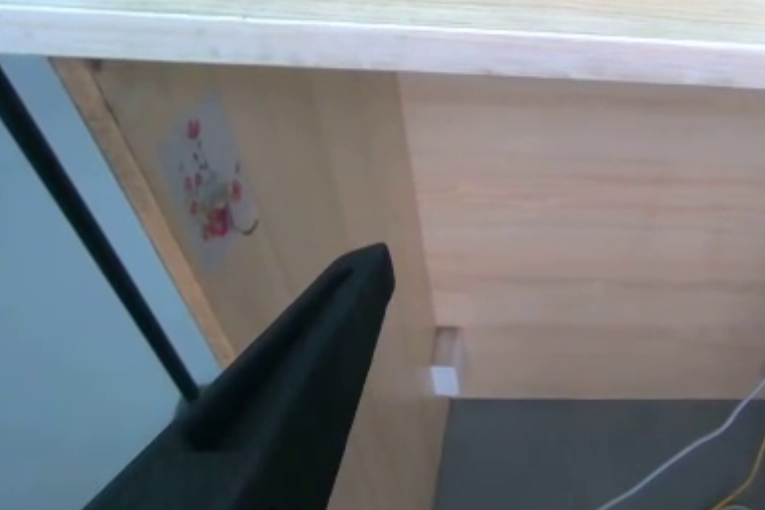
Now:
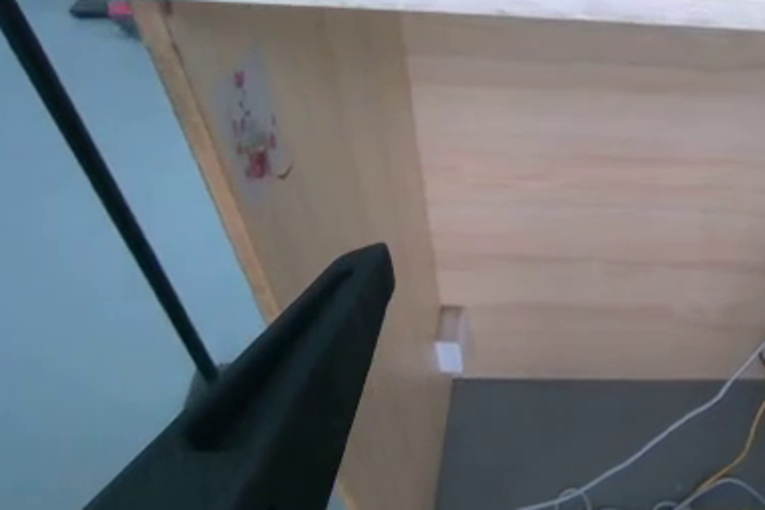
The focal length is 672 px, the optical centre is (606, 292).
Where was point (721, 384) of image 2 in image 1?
[730, 407]
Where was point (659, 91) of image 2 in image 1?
[665, 109]
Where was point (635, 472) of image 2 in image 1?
[638, 499]
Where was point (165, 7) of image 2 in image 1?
[92, 63]
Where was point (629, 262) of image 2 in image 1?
[632, 283]
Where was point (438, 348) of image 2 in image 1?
[433, 371]
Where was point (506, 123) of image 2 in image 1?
[503, 143]
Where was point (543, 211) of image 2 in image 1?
[542, 232]
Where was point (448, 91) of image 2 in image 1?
[442, 110]
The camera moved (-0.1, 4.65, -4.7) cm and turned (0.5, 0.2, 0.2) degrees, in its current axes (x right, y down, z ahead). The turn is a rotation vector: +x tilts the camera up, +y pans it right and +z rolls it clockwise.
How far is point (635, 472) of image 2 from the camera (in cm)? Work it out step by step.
In image 1: (638, 499)
Lens distortion: small
Corrected for the turn = (638, 499) rotated by (-0.5, -0.2, -0.2) degrees = (636, 505)
Shift in y = 505 − 472 = 33 px
Pixels from centre = 505 − 292 = 213 px
Depth = (focal length × move down − pixels from centre × move ahead) ÷ shift = (672 × 4.65 − 213 × (-4.7)) ÷ 33 = (3124.8 − (-1001.1)) ÷ 33 = 4125.9 ÷ 33 = 125.0 cm
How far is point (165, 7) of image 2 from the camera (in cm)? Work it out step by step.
In image 1: (92, 63)
Lens distortion: small
Corrected for the turn = (92, 63) rotated by (-0.5, -0.2, -0.2) degrees = (89, 71)
Shift in x = 89 − 165 = -76 px
Pixels from centre = 89 − 606 = -517 px
Depth = (focal length × move right − pixels from centre × move ahead) ÷ shift = (672 × (-0.1) − (-517) × (-4.7)) ÷ (-76) = (-67.2 − 2429.9) ÷ (-76) = -2497.1 ÷ (-76) = 32.9 cm
